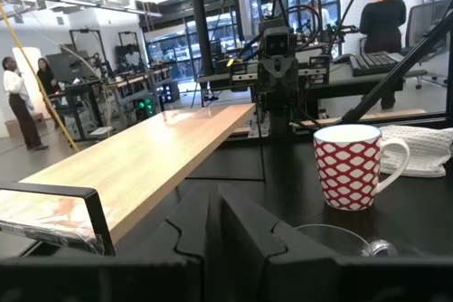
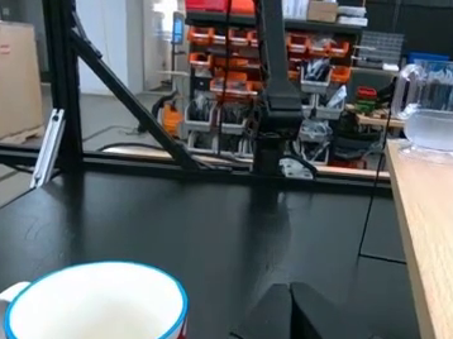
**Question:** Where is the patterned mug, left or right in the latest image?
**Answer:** left

